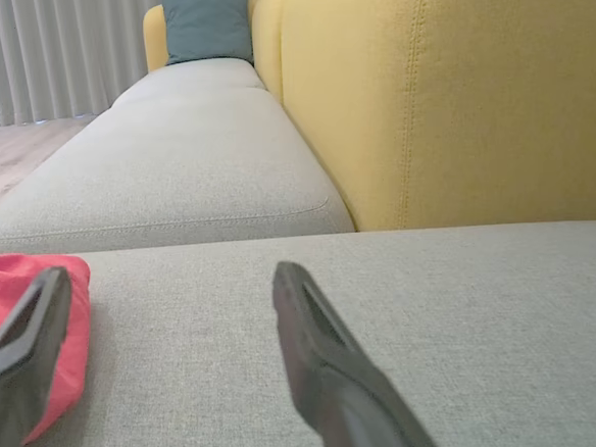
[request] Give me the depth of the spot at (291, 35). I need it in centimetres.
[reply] Estimated at 134.1 cm.
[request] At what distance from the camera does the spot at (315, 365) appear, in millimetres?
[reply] Estimated at 83 mm.
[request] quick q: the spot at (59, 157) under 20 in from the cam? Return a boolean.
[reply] false
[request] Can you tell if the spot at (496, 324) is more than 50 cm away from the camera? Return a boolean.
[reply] false
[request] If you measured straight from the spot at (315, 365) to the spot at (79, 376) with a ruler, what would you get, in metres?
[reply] roughly 0.212 m
